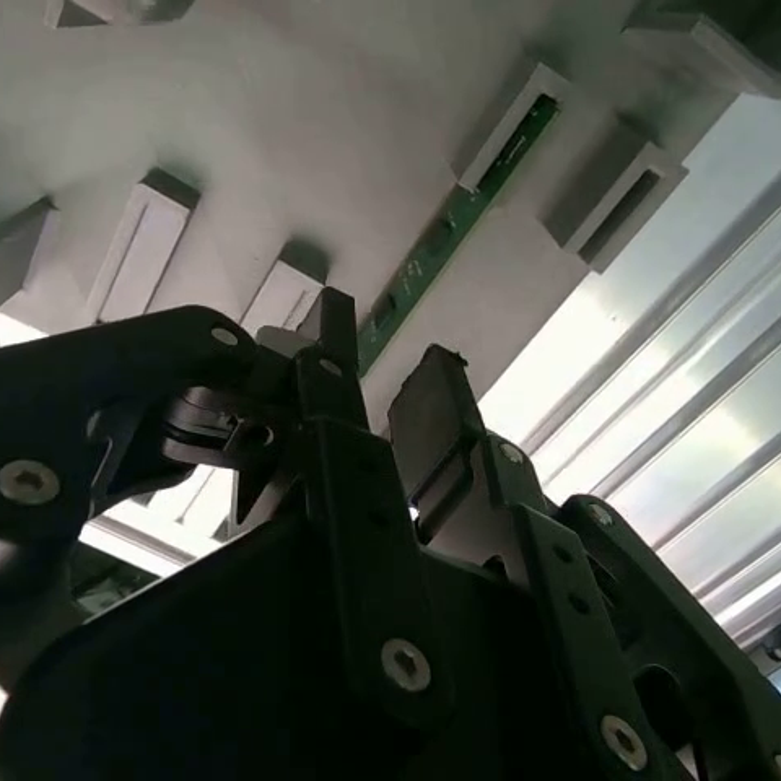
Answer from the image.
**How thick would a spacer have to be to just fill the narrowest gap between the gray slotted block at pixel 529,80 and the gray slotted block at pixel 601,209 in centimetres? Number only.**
2.4

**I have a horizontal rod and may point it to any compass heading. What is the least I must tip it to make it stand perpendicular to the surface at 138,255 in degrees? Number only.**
84

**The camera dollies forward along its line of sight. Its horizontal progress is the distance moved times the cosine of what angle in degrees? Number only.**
56

